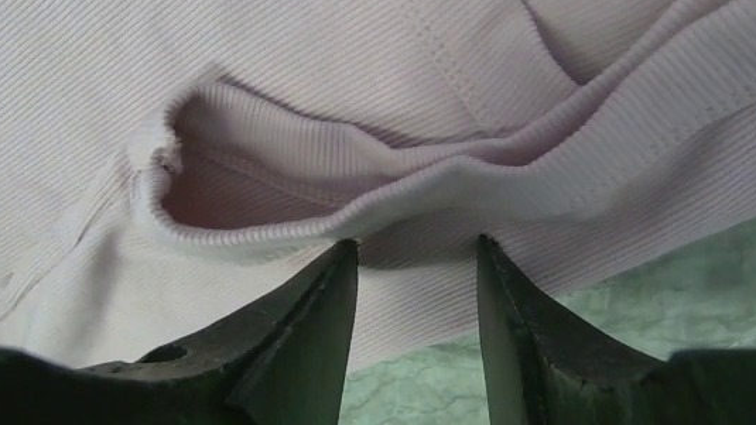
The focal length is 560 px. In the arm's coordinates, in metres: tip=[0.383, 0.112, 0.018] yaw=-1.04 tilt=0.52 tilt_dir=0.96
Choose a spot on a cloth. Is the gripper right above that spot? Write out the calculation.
Cloth: at (252, 57)
Going straight down, the gripper lands at: (419, 246)
Gap right in the picture: about -0.045 m
Gap up in the picture: about 0.050 m
Picture right, in the arm's axes = (cos(yaw), sin(yaw)) = (cos(-1.04), sin(-1.04)) = (0.506, -0.862)
Picture up, in the arm's axes = (-sin(yaw), cos(yaw)) = (0.862, 0.506)
Move = gap right * picture right + gap up * picture up = -0.045 * (0.506, -0.862) + 0.050 * (0.862, 0.506) = (0.020, 0.064) m
New position = tip + move = (0.383, 0.112) + (0.020, 0.064) = (0.403, 0.176) m
Length of the move = sqrt(0.020^2 + 0.064^2) = 0.067 m
Lined up (within 0.02 m)? 0.067 >= 0.02, so no
